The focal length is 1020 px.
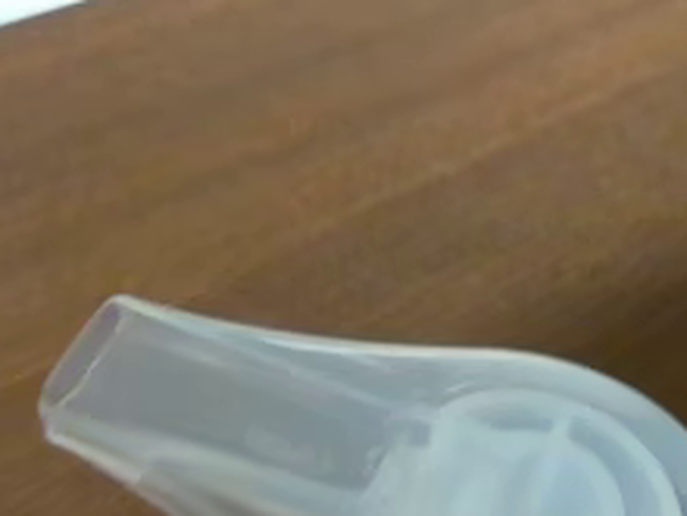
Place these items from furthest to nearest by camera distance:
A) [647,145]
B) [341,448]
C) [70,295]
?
[647,145] → [70,295] → [341,448]

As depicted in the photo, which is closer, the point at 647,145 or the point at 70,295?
the point at 70,295

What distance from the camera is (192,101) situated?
36.9 centimetres

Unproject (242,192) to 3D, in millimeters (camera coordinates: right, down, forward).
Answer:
(-31, -21, 339)

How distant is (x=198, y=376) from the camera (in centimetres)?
8.6

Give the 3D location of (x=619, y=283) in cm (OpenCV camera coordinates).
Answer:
(8.9, 0.8, 31.6)

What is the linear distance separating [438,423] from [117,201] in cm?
26.4

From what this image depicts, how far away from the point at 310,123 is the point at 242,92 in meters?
0.03

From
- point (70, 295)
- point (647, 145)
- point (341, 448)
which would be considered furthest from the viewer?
point (647, 145)

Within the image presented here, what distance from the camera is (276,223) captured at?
1.081 feet

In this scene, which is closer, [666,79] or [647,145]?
[647,145]

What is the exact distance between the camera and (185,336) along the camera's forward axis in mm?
88

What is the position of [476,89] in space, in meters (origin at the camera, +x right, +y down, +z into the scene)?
(0.051, -0.063, 0.380)

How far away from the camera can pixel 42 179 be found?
13.36 inches

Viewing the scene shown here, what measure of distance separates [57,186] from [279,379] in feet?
0.88

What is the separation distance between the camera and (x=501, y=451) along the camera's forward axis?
0.08 meters

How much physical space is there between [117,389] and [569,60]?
340 mm

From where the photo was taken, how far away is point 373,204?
33.6 cm

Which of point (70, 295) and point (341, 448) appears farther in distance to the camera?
point (70, 295)

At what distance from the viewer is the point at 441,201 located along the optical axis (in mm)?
338

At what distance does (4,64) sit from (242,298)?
0.14 meters

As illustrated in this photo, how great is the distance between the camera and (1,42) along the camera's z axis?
1.268 feet

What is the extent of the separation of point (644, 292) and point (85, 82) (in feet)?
0.68
